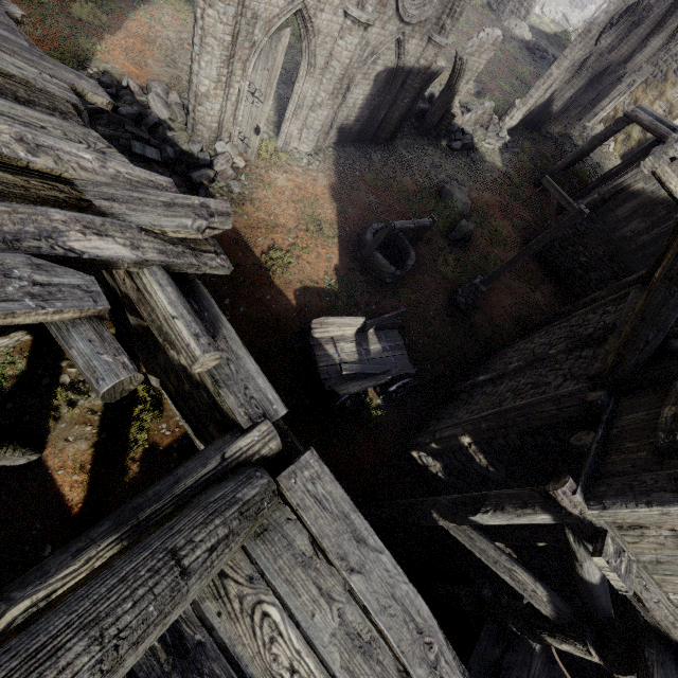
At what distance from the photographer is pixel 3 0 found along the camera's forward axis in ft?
13.5

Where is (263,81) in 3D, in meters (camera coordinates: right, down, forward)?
(-2.15, -7.32, 9.62)

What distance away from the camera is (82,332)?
70.8 inches

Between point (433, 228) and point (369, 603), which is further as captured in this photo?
point (433, 228)

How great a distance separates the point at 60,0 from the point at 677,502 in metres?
19.5

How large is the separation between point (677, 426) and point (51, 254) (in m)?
6.00

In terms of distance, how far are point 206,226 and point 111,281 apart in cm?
313

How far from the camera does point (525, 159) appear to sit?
19.8m

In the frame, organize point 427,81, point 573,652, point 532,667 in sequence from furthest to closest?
point 427,81, point 532,667, point 573,652

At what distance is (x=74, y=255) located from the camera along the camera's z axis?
201 cm

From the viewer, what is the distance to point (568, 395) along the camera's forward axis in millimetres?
5797

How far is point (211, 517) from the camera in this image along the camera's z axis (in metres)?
1.96

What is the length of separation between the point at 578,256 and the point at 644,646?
1540 centimetres

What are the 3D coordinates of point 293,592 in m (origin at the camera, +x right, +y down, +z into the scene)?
(-0.32, 1.81, 2.41)

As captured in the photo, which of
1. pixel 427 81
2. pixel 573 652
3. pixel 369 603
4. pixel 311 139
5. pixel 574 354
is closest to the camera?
pixel 369 603

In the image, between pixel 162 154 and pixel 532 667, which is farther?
pixel 162 154

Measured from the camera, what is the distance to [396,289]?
11805 millimetres

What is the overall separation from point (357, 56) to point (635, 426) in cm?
1254

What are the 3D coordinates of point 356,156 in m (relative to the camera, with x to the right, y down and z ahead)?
(0.73, -7.61, 14.12)

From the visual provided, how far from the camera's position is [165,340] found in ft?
10.2

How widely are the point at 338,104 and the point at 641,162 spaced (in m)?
11.7

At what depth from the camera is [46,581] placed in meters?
1.87
